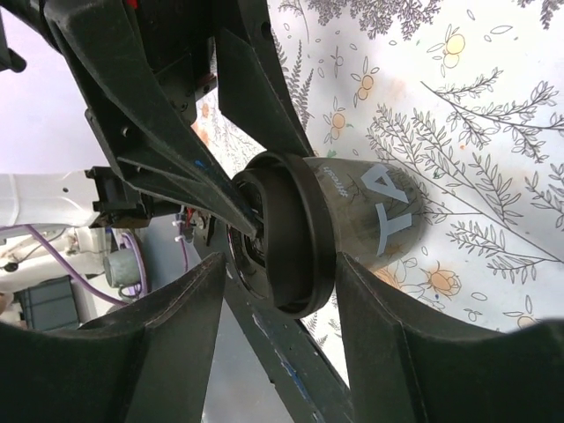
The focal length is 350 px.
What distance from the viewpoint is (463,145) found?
0.19 meters

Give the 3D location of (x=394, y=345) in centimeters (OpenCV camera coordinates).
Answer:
(2.2, 2.6, 6.8)

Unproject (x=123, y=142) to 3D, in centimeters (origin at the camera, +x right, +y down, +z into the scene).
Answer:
(-7.7, -3.5, 16.7)

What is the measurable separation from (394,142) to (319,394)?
265 mm

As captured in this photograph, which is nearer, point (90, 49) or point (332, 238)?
point (90, 49)

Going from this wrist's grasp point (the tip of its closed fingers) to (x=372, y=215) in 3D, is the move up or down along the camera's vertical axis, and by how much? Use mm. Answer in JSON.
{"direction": "up", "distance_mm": 19}

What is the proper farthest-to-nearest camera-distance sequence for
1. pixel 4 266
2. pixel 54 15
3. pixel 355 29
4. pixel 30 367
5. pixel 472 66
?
pixel 4 266, pixel 355 29, pixel 472 66, pixel 54 15, pixel 30 367

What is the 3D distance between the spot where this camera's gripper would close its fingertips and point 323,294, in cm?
2.7

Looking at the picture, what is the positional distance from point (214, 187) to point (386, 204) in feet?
0.29

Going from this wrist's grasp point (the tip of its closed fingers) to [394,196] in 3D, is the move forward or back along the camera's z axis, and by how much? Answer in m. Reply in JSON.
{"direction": "forward", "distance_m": 0.037}

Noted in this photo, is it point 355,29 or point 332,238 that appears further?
point 355,29

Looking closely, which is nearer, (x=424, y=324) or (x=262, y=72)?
(x=424, y=324)

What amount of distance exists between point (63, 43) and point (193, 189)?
0.08 m

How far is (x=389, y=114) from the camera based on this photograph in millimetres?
222

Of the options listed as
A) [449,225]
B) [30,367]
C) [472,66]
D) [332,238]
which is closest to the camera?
[30,367]

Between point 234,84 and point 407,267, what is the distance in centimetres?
15.9

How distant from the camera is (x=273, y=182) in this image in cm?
16.0

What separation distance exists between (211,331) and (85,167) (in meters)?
0.80

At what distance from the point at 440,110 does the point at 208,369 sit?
177 mm

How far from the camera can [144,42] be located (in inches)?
5.87

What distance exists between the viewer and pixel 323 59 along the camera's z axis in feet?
0.86

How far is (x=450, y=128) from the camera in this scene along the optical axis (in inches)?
7.50

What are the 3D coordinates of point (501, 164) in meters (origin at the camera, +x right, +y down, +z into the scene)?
(0.110, -0.026, 0.172)

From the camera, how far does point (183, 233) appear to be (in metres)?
0.60

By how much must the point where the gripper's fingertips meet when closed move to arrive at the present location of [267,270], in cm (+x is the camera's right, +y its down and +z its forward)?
(-0.5, 0.5, 0.3)

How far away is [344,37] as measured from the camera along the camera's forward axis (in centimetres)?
24.0

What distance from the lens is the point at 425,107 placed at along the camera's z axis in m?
0.20
